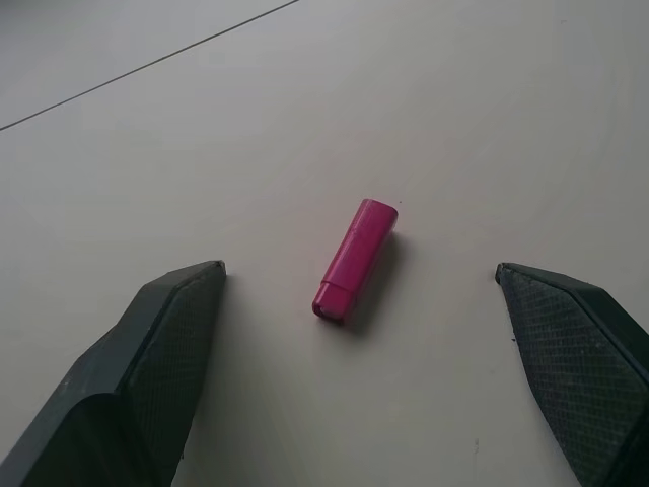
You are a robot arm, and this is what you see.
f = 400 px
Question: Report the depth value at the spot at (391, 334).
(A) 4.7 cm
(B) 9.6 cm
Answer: (B) 9.6 cm

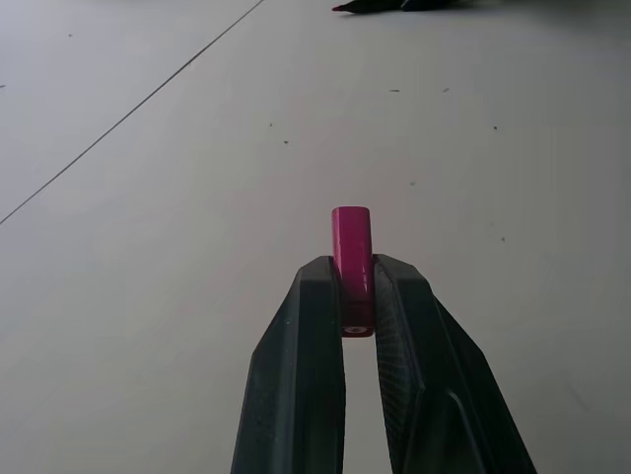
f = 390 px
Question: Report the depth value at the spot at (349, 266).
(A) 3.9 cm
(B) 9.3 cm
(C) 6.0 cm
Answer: (B) 9.3 cm

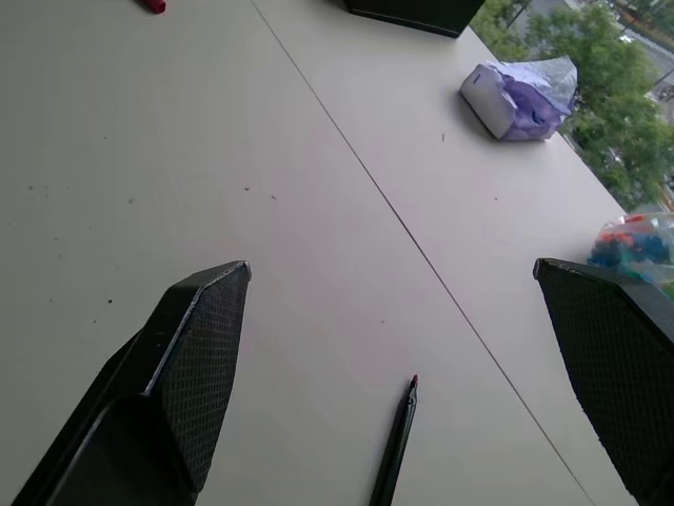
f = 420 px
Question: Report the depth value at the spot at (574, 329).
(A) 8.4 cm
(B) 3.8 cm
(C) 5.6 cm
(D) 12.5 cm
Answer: (A) 8.4 cm

